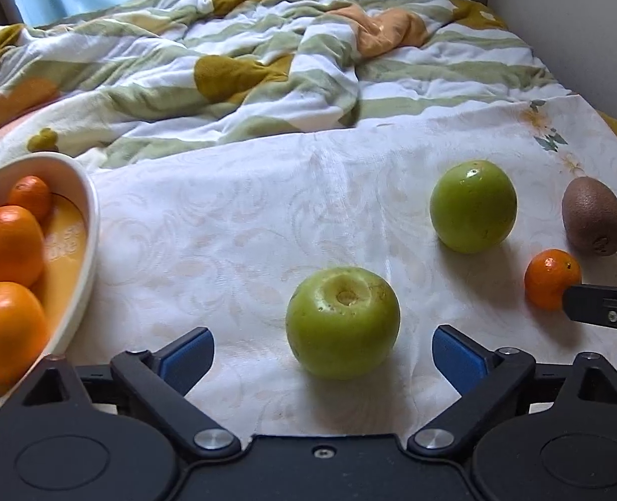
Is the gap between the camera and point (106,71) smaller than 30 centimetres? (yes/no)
no
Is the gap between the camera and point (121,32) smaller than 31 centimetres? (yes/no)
no
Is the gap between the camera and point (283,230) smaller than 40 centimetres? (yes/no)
yes
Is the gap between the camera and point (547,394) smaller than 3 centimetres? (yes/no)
no
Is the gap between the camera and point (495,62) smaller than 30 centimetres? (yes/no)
no
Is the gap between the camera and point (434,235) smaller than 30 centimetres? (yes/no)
yes
